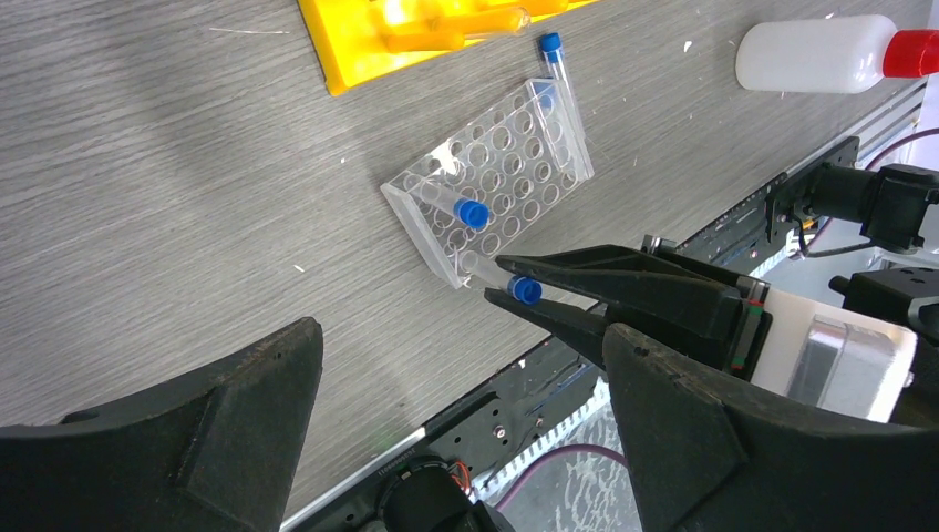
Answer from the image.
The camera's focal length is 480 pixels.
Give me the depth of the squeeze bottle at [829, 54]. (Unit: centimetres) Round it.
40
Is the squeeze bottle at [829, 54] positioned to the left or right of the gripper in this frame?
right
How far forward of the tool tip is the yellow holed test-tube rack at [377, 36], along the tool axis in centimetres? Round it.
18
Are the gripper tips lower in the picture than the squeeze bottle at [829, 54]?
yes
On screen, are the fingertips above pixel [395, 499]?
yes
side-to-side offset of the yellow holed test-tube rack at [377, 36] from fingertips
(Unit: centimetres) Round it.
5 to the left
